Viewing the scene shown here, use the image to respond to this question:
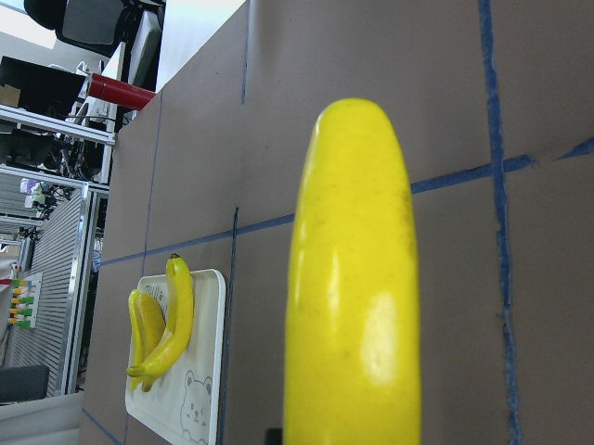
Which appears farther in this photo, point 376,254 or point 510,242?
point 510,242

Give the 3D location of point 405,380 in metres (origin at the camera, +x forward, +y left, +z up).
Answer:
(0.127, -0.032, -0.047)

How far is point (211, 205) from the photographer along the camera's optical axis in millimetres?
718

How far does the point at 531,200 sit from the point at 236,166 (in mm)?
455

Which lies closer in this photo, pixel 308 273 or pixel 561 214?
pixel 308 273

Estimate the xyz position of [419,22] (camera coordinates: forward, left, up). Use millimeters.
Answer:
(409, -115, 190)

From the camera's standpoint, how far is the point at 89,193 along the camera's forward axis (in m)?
1.850

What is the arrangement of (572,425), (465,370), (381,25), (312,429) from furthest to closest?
(381,25)
(465,370)
(572,425)
(312,429)

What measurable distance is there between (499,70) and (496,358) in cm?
21.8

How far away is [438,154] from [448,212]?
0.053m

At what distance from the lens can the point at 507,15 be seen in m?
0.337

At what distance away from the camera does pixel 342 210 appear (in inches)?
5.66

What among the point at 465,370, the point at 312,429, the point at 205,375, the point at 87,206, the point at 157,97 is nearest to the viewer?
the point at 312,429

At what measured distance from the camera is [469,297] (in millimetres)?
326

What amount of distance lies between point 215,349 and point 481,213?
16.91 inches

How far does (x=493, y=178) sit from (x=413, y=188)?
0.241ft

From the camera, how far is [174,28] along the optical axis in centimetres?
130.3

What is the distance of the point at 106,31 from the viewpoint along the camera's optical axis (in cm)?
286.5

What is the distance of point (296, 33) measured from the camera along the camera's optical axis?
1.917 ft

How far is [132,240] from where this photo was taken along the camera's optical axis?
1043 mm

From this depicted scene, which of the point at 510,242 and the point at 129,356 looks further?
the point at 129,356

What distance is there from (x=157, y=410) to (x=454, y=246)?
25.34 inches

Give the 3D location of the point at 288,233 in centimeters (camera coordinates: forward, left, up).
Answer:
(52.9, 1.2, -1.5)
